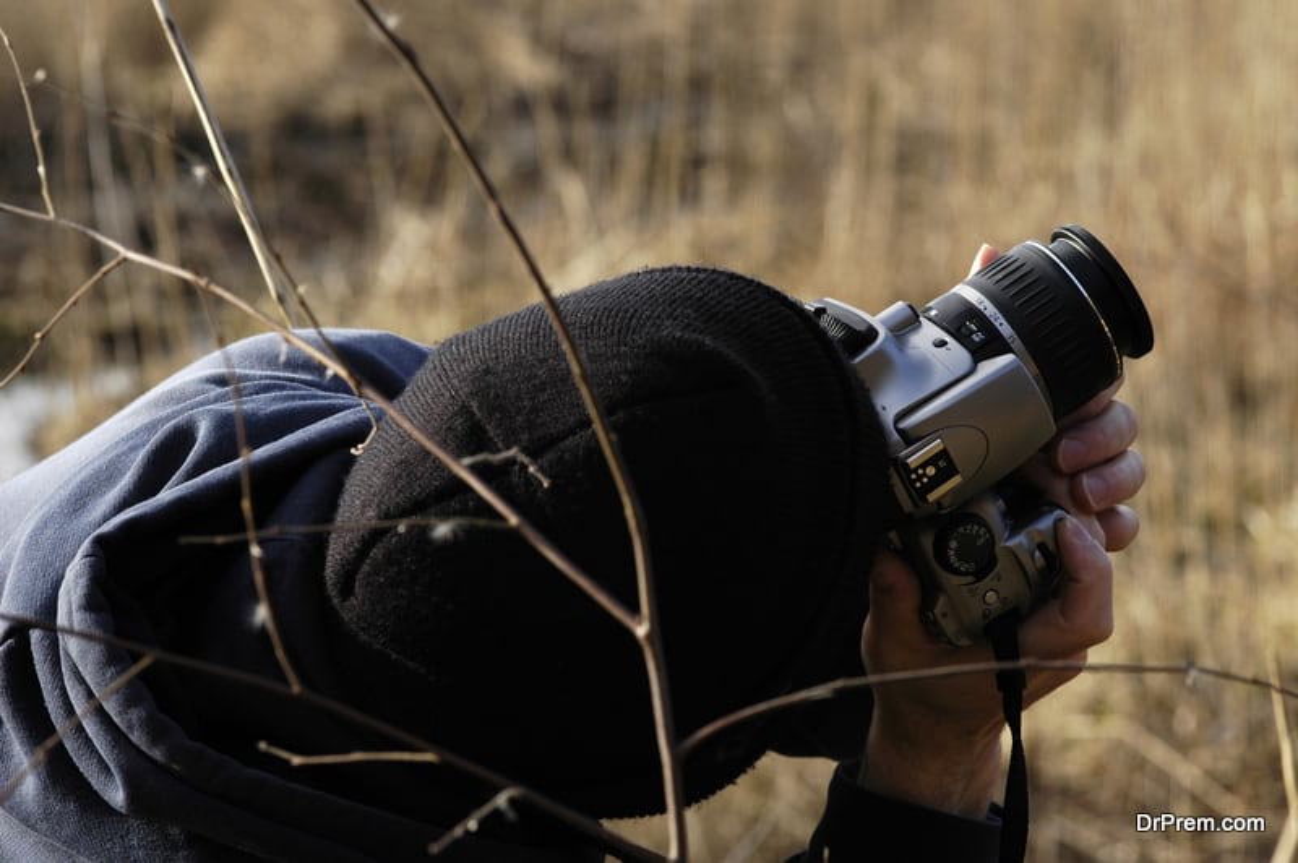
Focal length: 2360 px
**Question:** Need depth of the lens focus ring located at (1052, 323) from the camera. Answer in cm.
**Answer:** 94.4 cm.

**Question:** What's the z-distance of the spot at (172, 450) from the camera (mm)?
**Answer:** 937 mm.

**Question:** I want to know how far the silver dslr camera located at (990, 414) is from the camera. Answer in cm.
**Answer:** 91.9 cm.

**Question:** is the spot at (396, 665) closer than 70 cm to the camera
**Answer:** No.

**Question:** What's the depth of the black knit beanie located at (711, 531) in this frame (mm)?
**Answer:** 834 mm.

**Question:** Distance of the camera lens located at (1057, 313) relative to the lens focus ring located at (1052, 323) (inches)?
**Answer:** 0.2 in.

